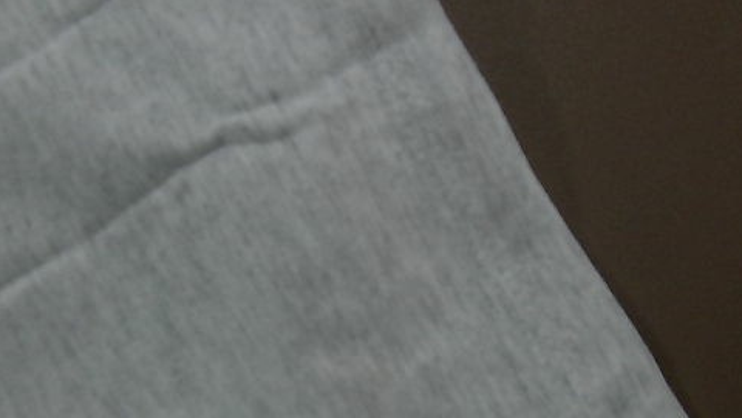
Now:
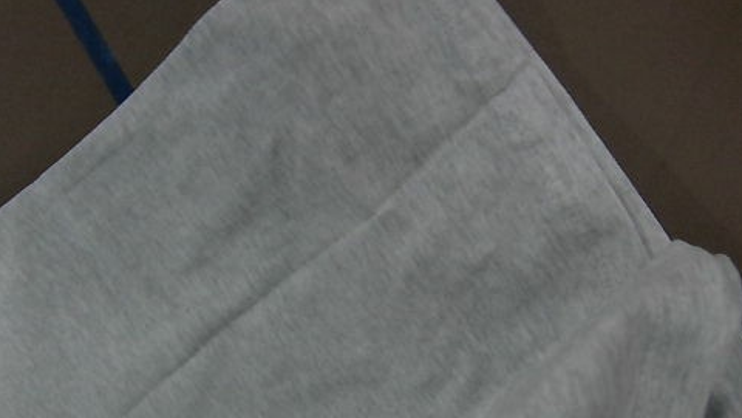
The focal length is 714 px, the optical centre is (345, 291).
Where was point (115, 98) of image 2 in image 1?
out of view
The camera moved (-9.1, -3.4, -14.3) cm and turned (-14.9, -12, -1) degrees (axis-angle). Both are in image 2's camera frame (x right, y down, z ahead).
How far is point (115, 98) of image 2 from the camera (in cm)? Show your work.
In image 1: out of view, so can't triangulate
Depth by eye: about 30.4 cm
